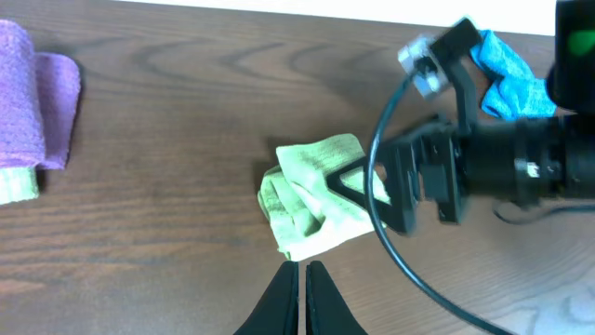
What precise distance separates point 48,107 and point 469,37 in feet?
1.24

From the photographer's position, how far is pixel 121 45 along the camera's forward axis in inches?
14.82

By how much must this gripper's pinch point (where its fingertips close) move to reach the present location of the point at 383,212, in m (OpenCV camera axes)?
(0.061, -0.001, 0.124)

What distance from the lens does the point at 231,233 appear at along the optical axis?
0.33 metres

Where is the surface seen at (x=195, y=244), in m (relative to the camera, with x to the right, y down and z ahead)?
(-0.109, 0.080, 0.315)

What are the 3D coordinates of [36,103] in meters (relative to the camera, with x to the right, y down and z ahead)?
(-0.229, -0.056, 0.260)

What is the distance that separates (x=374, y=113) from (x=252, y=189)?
231 mm

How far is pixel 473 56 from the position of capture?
0.61 metres

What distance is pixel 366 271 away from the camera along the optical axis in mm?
364

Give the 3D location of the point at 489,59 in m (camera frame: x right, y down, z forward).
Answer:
(0.377, -0.216, 0.595)

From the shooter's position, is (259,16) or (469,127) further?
(259,16)

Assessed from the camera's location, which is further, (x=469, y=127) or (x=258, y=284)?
(x=258, y=284)

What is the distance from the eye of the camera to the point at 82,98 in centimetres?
33.5

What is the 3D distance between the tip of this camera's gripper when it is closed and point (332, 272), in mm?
272

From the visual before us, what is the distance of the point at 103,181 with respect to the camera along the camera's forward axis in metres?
0.31

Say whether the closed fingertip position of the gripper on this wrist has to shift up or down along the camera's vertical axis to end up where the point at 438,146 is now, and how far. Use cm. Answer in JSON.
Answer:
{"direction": "up", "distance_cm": 4.8}

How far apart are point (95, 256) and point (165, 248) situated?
0.06 m

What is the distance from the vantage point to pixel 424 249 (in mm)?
400

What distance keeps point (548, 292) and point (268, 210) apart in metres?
0.44

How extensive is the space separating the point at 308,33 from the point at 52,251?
0.44 metres

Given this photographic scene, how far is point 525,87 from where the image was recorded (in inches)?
22.13

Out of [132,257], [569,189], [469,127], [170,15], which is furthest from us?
[170,15]

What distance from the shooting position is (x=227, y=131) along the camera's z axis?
376mm

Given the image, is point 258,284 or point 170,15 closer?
point 258,284

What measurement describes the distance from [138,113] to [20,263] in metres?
0.18

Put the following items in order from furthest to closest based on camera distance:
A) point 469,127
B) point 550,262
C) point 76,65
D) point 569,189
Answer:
point 550,262, point 76,65, point 469,127, point 569,189

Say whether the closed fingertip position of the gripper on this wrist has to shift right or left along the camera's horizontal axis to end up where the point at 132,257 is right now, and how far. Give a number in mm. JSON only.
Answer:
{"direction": "left", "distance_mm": 162}
